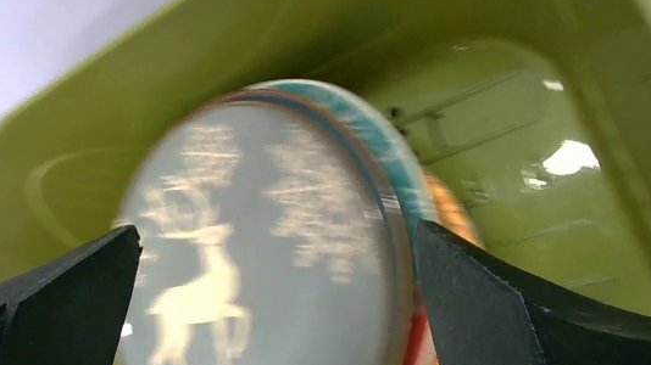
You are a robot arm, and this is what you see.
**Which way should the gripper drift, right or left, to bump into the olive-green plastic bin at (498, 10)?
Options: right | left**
right

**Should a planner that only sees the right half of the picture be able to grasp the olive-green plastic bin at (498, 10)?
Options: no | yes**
yes

